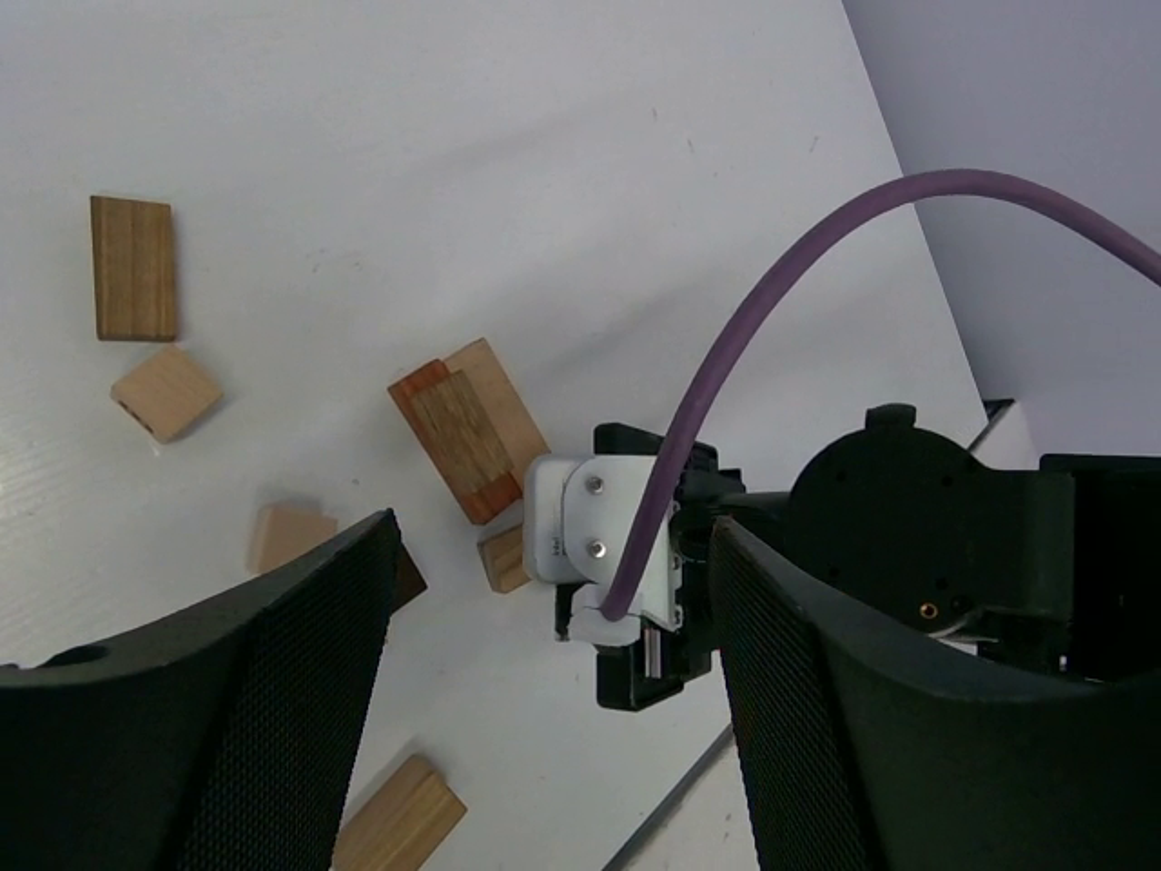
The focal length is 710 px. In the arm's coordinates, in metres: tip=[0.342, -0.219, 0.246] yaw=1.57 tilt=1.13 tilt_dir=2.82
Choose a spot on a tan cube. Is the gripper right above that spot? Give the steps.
Tan cube: pixel (167, 391)
Spot straight below the gripper: (299, 531)
Offset right in the picture ≈ -0.062 m
Offset up in the picture ≈ 0.056 m
Picture right, in the arm's axes = (cos(yaw), sin(yaw)) = (cos(1.57), sin(1.57)) = (0.001, 1.000)
Picture up, in the arm's axes = (-sin(yaw), cos(yaw)) = (-1.000, 0.001)
Move = offset right · picture right + offset up · picture up = -0.062 · (0.001, 1.000) + 0.056 · (-1.000, 0.001) = (-0.056, -0.062) m
New position = tip + move = (0.342, -0.219) + (-0.056, -0.062) = (0.286, -0.281) m
Distance to move = √((-0.056)² + (-0.062)²) = 0.084 m
Lined up (within 0.02 m)? 0.084 ≥ 0.02, so no
